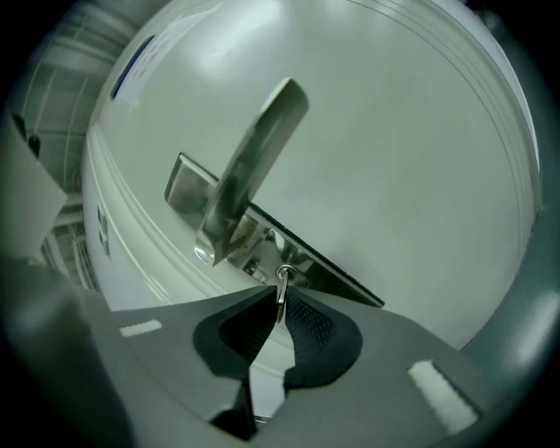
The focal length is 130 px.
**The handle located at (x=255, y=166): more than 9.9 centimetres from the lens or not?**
No

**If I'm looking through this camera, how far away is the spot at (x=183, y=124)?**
12.3 centimetres

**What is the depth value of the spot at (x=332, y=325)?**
5.5 centimetres

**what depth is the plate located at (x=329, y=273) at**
12.1 centimetres

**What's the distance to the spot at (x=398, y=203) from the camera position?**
10.3 centimetres

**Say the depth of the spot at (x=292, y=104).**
5.0 centimetres

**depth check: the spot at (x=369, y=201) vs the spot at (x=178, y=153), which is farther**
The spot at (x=178, y=153)

